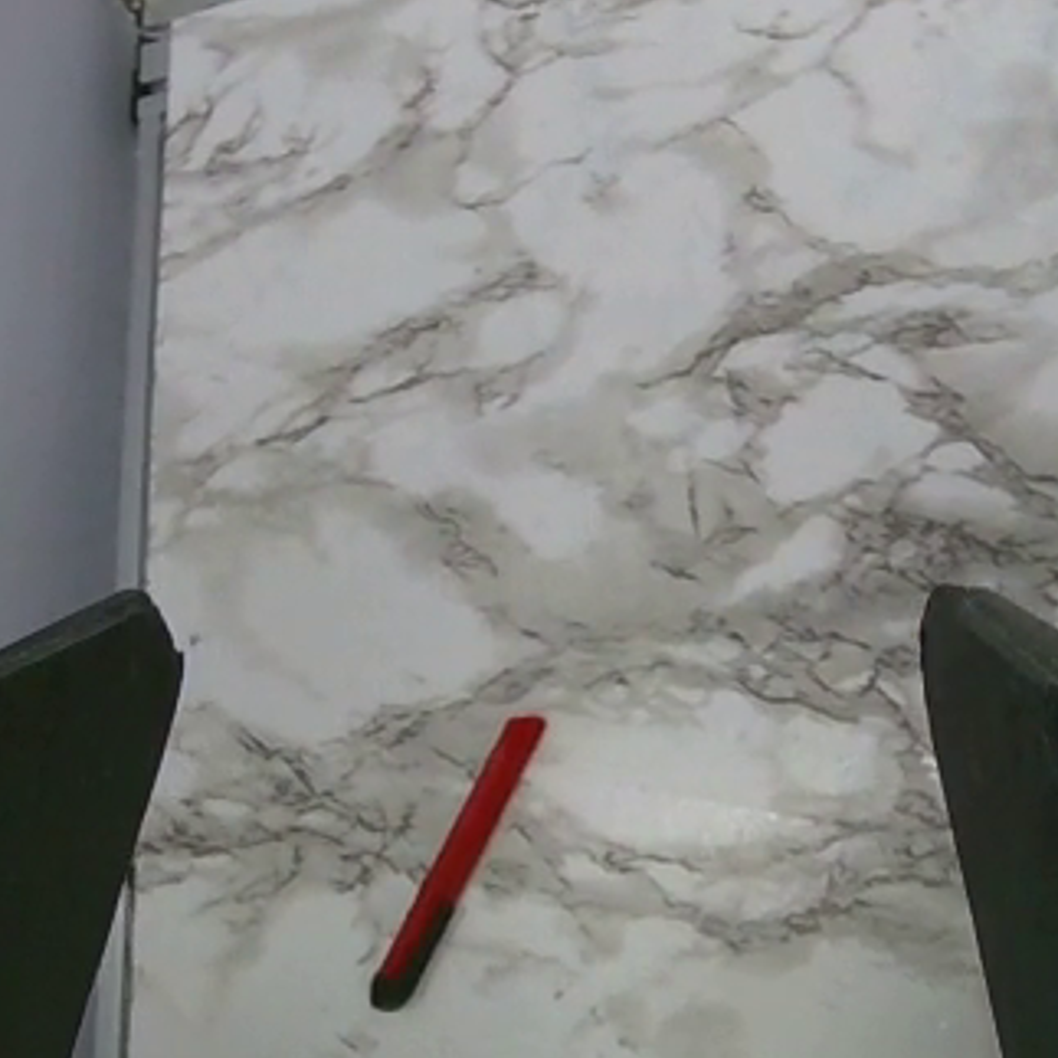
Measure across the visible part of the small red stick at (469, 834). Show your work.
True size ≈ 10.1 cm
Endpoints: (383, 1007), (529, 714)
Apparent size = √((529 − 383)² + (1007 − 714)²) = 327 px
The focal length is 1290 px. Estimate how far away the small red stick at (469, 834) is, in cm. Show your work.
Distance from the camera = focal length × true size ÷ apparent size = 1290 × 10.1 ÷ 327 = 39.8 cm
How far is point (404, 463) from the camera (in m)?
0.471
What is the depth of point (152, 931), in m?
0.442
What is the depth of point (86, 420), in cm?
53.4
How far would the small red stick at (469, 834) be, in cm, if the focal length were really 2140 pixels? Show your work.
Distance from the camera = focal length × true size ÷ apparent size = 2140 × 10.1 ÷ 327 = 66.1 cm
